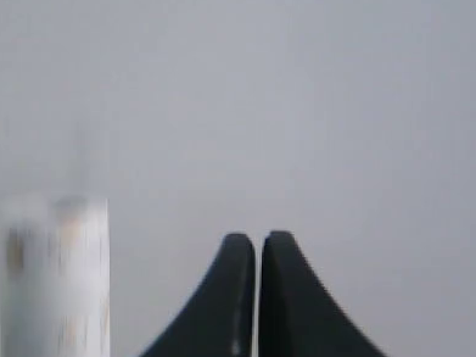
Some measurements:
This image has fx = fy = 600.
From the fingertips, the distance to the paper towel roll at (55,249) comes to 14.0 inches.
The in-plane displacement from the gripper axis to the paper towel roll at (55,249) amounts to 5.8 inches left and 6.8 inches down.
